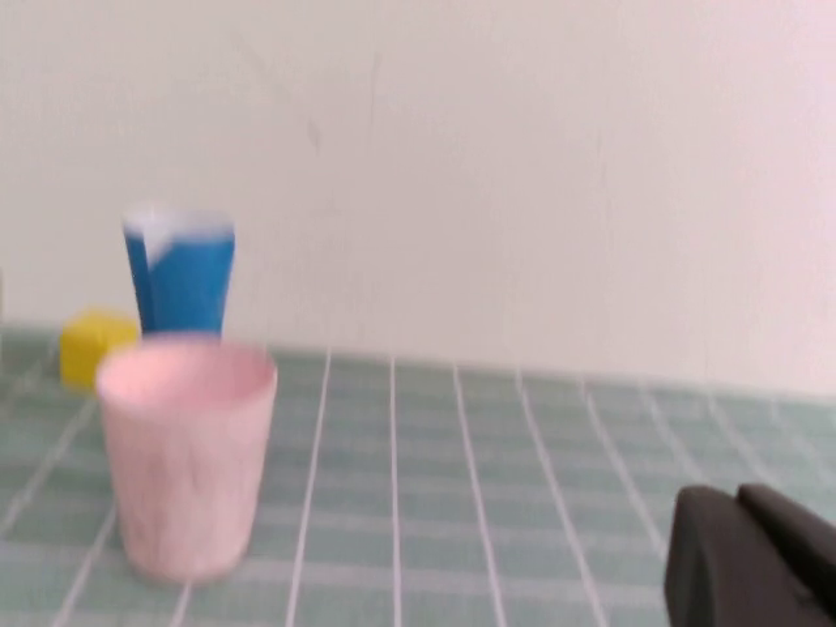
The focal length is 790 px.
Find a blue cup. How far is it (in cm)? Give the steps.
Position in the image: (180, 251)
Edges: (131, 271), (230, 271)
Size in pixels = 230 - 131 = 99 px
Actual size ≈ 5.2 cm
Depth = focal length * actual size / size in pixels = 790 * 5.2 / 99 = 41.5 cm
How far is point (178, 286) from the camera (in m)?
0.423
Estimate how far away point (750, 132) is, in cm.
57.7
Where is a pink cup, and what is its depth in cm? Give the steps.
Position in the image: (187, 399)
Edges: (154, 578), (194, 335)
Size in pixels = sqrt((194 - 154)^2 + (578 - 335)^2) = 246 px
Actual size ≈ 11.7 cm
Depth = focal length * actual size / size in pixels = 790 * 11.7 / 246 = 37.6 cm
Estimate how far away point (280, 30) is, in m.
0.538
